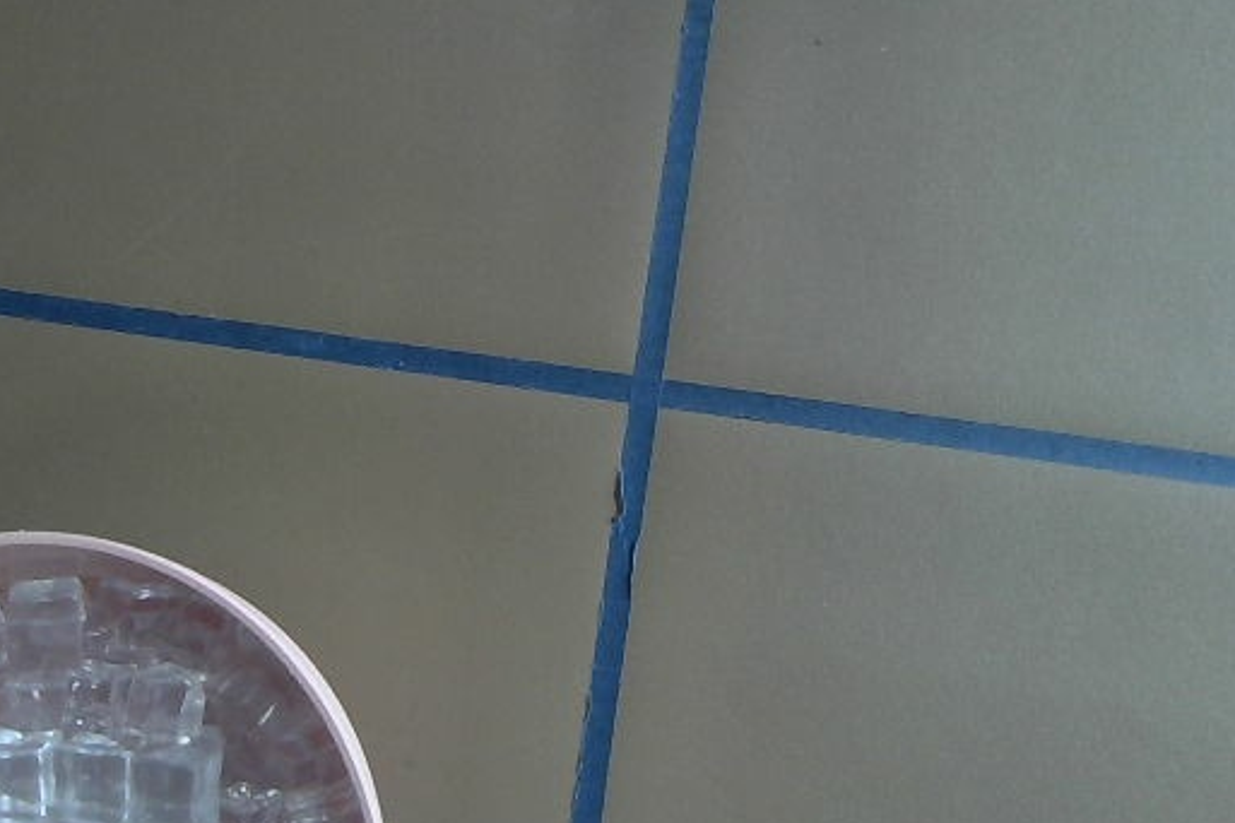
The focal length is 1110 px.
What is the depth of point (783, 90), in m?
0.40
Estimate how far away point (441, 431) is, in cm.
39.8
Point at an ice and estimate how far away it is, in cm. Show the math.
Pixel: (46, 610)
Opposite edges: (43, 581), (48, 668)
Size in pixels = √((48 − 43)² + (668 − 581)²) = 87 px
Actual size ≈ 2.7 cm
Depth = focal length × actual size / size in pixels = 1110 × 2.7 / 87 = 34.4 cm
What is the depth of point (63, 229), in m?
0.42
